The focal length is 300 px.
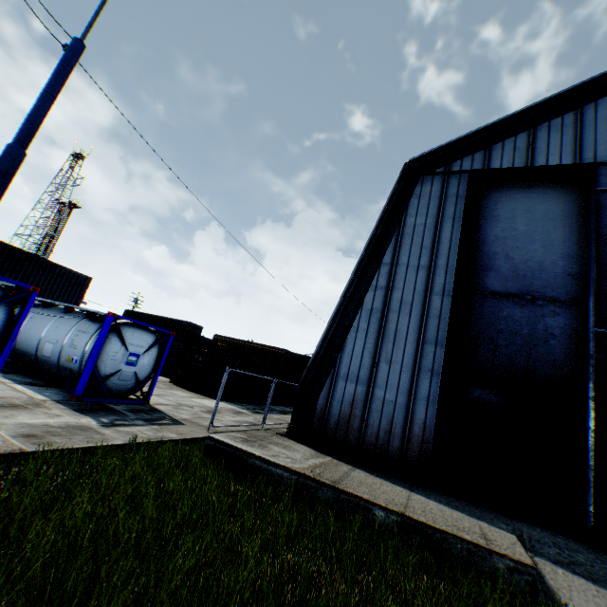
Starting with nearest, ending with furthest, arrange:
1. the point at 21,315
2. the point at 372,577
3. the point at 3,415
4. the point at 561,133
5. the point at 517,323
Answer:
1. the point at 372,577
2. the point at 3,415
3. the point at 21,315
4. the point at 517,323
5. the point at 561,133

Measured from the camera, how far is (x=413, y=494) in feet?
23.5

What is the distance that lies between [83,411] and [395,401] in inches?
367

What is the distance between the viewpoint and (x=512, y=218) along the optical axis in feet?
34.4

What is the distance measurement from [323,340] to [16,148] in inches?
351

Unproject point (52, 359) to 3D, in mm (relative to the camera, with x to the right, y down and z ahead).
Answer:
(-9170, 2063, 11094)

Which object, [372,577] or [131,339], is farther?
[131,339]

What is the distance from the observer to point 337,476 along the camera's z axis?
7000 mm

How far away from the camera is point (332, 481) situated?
654cm

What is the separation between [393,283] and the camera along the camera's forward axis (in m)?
10.8

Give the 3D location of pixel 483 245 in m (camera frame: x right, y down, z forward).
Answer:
(6.26, -2.03, 10.57)

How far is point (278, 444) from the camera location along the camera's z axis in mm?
8750

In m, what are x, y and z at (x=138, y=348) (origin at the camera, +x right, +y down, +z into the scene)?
(-6.33, 1.73, 11.67)

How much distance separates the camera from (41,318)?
40.3ft

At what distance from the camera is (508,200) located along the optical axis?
10750 millimetres

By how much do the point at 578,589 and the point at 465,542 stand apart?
6.59 feet

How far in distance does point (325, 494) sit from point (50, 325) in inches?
475

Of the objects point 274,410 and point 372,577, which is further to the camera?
point 274,410

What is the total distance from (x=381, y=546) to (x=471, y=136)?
42.7 feet

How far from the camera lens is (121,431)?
7.91 m

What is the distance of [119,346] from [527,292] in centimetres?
1396

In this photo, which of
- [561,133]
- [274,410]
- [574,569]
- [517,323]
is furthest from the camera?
[274,410]
